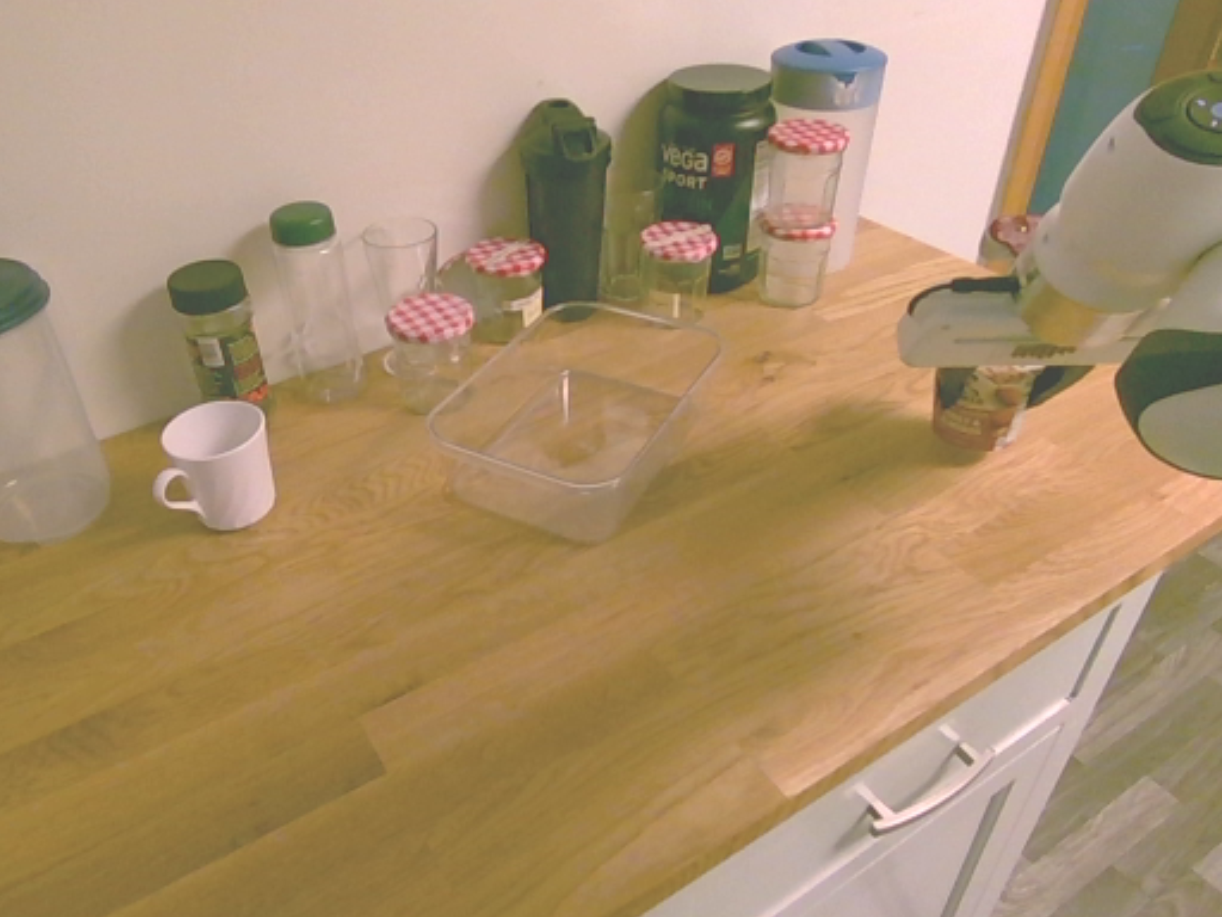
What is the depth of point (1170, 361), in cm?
49.1
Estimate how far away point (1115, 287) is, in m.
0.567
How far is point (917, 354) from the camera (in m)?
0.699
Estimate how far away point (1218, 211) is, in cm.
49.3
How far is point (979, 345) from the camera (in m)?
0.682
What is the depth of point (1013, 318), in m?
0.649
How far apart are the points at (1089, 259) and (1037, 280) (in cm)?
5.1
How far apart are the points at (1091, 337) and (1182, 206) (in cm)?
13.5
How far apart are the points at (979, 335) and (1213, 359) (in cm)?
20.8
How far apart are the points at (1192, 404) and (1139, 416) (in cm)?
3.2
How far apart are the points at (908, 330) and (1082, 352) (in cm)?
12.5
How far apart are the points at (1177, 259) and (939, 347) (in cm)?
17.4
